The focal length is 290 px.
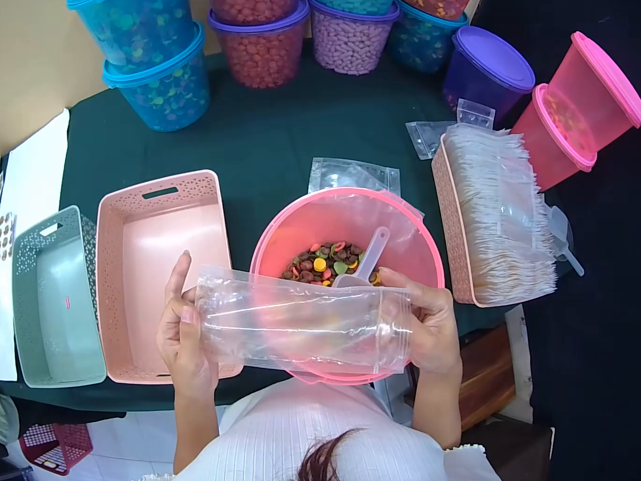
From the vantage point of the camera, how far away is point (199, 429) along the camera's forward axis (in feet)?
0.741

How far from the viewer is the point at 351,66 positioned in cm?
58.1

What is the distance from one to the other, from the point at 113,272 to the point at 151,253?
0.079 m

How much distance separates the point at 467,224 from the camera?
1.402 feet

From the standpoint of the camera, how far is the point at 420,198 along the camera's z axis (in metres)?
0.524

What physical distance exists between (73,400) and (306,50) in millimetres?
952

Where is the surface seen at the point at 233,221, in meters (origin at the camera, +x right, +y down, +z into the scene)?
(-0.151, -0.033, 0.483)

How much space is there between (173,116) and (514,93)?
0.743 metres

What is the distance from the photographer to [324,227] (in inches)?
18.84

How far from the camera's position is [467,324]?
497mm

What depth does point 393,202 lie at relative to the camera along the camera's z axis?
321mm

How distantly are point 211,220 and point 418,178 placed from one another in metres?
0.401

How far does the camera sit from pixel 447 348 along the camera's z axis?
0.209 m

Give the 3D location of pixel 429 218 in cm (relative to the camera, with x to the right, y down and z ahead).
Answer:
(20.8, -4.0, 51.5)

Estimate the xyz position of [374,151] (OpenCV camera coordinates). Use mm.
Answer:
(111, -175, 544)

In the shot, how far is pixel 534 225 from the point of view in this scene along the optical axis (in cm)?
41.5

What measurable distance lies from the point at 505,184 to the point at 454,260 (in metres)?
0.169
